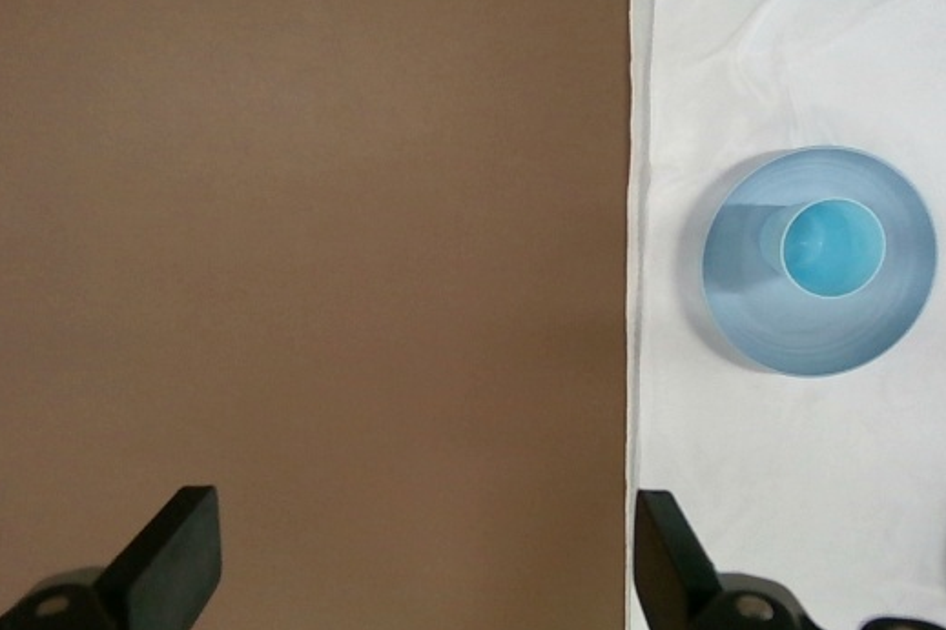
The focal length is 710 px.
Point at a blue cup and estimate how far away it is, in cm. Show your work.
Location: (826, 243)
Edges: (760, 248), (884, 248)
Span in pixels = 884 - 760 = 124 px
Real span ~ 9.8 cm
Distance = focal length * real span / span in pixels = 710 * 9.8 / 124 = 56.1 cm
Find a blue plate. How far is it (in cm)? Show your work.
Location: (795, 330)
Edges: (734, 345), (903, 177)
Span in pixels = sqrt((903 - 734)**2 + (345 - 177)**2) = 238 px
Real span ~ 20.2 cm
Distance = focal length * real span / span in pixels = 710 * 20.2 / 238 = 60.3 cm
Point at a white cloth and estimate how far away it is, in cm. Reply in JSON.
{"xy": [879, 30], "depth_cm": 58.4}
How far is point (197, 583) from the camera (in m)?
0.140
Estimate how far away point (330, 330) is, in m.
0.639
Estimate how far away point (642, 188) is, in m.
0.610
